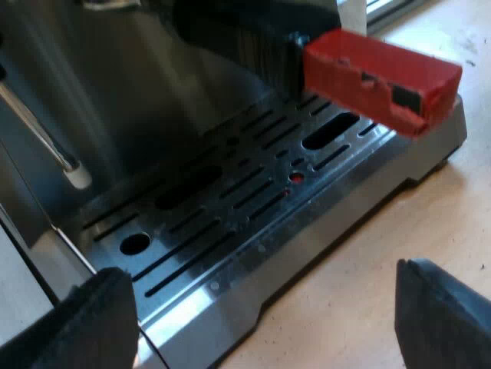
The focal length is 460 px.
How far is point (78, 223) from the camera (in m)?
0.31
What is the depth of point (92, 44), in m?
0.28
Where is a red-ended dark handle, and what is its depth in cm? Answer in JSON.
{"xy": [380, 73], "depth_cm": 13.5}
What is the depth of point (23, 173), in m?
0.29
